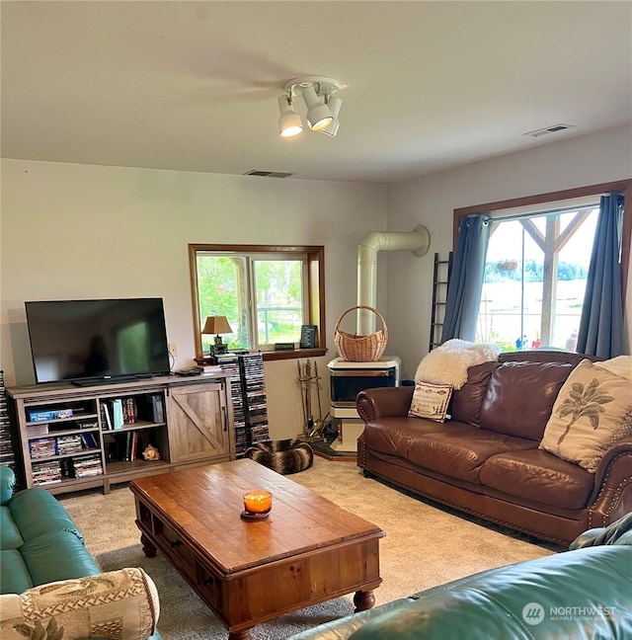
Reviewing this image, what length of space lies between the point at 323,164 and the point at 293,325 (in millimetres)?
1673

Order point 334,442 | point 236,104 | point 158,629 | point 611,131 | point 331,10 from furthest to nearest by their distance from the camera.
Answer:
point 334,442 → point 611,131 → point 236,104 → point 158,629 → point 331,10

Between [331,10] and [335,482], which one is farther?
[335,482]

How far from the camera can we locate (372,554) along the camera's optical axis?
7.73 ft

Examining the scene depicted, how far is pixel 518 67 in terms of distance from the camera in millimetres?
2584

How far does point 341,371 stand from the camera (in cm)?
482

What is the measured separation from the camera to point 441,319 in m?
5.23

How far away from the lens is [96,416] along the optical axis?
4.09 m

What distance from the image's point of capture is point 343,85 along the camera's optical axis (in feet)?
9.07

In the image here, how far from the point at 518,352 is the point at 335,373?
1.57 metres

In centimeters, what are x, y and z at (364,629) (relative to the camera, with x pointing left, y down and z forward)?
(-7, 42, 74)

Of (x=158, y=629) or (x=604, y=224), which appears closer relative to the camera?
(x=158, y=629)

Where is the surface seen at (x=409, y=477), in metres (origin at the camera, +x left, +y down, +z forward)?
(-0.64, 1.08, 3.79)

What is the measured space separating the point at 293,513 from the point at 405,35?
2104 mm

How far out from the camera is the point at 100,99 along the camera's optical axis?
112 inches

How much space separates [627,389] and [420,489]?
1.44 metres

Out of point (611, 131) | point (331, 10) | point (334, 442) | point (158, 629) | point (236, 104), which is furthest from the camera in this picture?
point (334, 442)

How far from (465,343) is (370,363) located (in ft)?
2.76

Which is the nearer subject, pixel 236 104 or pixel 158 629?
pixel 158 629

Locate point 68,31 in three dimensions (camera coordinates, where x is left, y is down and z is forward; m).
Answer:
(0.93, -1.09, 2.07)

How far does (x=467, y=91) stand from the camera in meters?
2.91

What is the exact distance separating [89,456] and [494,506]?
113 inches

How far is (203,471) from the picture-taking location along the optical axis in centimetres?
321
